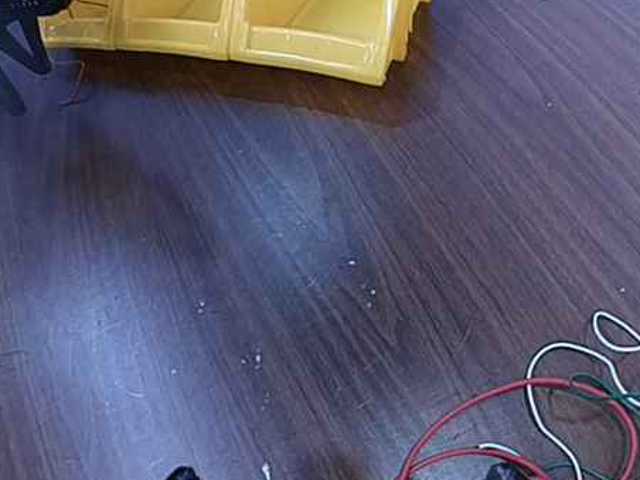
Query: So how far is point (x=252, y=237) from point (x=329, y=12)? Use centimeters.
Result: 23 cm.
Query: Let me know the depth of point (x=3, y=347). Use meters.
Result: 0.28 m.
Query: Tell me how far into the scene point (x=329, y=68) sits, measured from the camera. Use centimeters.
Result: 32 cm.
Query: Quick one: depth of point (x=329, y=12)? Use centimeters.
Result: 39 cm.
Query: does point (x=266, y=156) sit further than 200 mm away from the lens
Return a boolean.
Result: True
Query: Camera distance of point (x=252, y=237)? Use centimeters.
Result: 29 cm.
